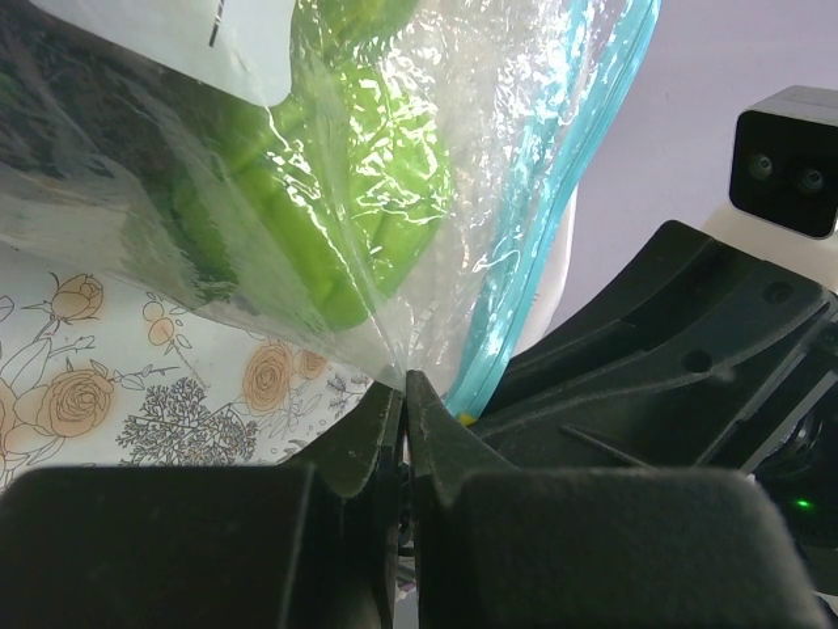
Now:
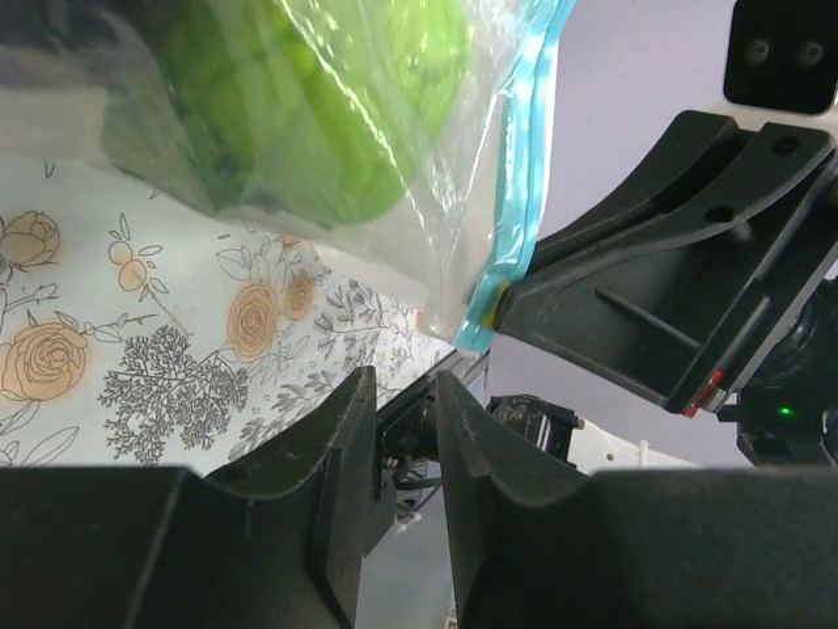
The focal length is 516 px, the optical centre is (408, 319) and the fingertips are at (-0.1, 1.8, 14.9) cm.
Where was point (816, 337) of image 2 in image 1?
[823, 437]
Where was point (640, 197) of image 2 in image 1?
[616, 312]
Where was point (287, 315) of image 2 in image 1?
[301, 374]
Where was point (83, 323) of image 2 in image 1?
[112, 370]
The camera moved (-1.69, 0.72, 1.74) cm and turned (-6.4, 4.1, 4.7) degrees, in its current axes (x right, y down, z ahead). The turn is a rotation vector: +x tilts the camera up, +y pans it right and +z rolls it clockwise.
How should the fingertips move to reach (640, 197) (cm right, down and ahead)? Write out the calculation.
Match in image 1: (616, 312)
Lens distortion: small
Without the rotation = (616, 312) rotated by (6.4, -4.1, -4.7) degrees = (572, 240)
Shift in x = 572 − 640 = -68 px
Pixels from centre = 572 − 408 = 164 px
Depth = (focal length × move right − pixels from centre × move ahead) ÷ shift = (516 × (-1.69) − 164 × 1.74) ÷ (-68) = (-872.04 − 285.36) ÷ (-68) = -1157.4 ÷ (-68) = 17.0 cm
Right of the camera = (x − centre x) × depth ÷ focal length = (640 − 408) × 17.0 ÷ 516 = 7.6 cm
Down from the camera = (y − centre y) × depth ÷ focal length = (197 − 319) × 17.0 ÷ 516 = -4.0 cm
From the fingertips = (right, down, depth) − fingertips = (7.6, -4.0, 17.0) − (-0.1, 1.8, 14.9) = (7.7, -5.8, 2.1) cm
Between the fingers? no
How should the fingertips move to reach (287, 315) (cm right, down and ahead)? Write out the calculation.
Match in image 1: (301, 374)
Lens distortion: small
Without the rotation = (301, 374) rotated by (6.4, -4.1, -4.7) degrees = (265, 327)
Shift in x = 265 − 287 = -22 px
Pixels from centre = 265 − 408 = -143 px
Depth = (focal length × move right − pixels from centre × move ahead) ÷ shift = (516 × (-1.69) − (-143) × 1.74) ÷ (-22) = (-872.04 − (-248.82)) ÷ (-22) = -623.22 ÷ (-22) = 28.3 cm
Right of the camera = (x − centre x) × depth ÷ focal length = (287 − 408) × 28.3 ÷ 516 = -6.6 cm
Down from the camera = (y − centre y) × depth ÷ focal length = (315 − 319) × 28.3 ÷ 516 = -0.2 cm
From the fingertips = (right, down, depth) − fingertips = (-6.6, -0.2, 28.3) − (-0.1, 1.8, 14.9) = (-6.5, -2.0, 13.4) cm
Between the fingers? no
